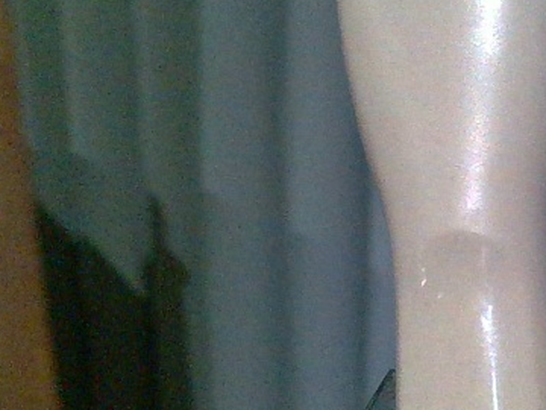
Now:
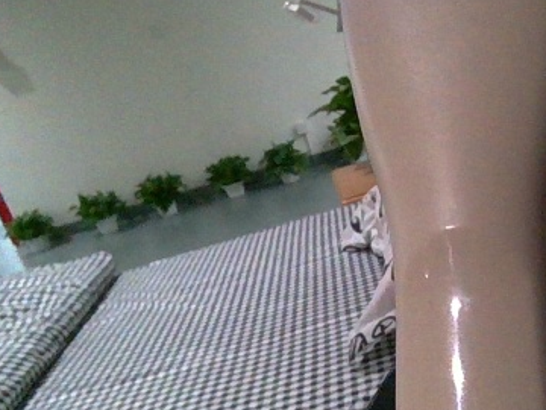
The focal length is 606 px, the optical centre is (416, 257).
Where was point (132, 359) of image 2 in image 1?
out of view
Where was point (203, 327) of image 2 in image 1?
out of view
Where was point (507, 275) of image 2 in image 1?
moved
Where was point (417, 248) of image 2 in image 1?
moved
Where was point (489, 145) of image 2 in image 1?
moved
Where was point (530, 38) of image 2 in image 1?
moved
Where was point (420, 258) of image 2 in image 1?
moved
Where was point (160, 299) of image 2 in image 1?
out of view
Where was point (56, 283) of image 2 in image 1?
out of view
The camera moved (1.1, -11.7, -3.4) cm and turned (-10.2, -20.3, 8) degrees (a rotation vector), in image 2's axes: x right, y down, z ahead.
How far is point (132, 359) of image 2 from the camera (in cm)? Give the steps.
Match in image 1: out of view, so can't triangulate
Depth ≈ 117.6 cm
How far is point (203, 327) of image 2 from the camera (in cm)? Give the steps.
Match in image 1: out of view, so can't triangulate
Depth ≈ 124.3 cm
